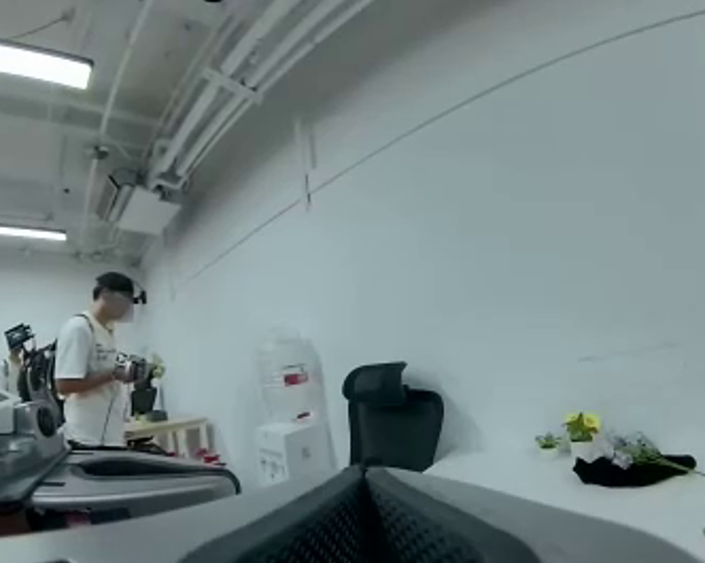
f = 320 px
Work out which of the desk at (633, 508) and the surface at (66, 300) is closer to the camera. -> It looks like the desk at (633, 508) is nearer.
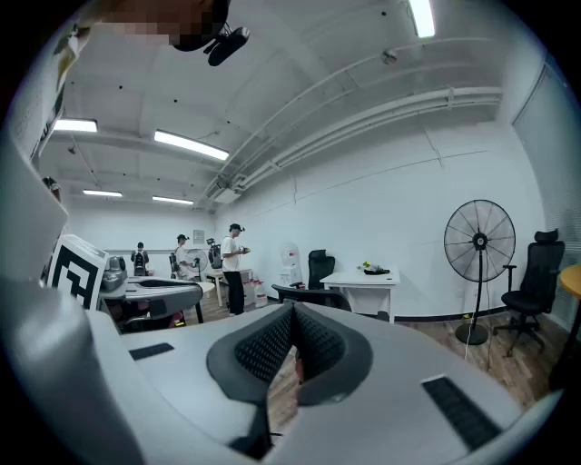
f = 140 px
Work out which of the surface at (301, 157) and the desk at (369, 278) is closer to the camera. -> It looks like the desk at (369, 278) is nearer.
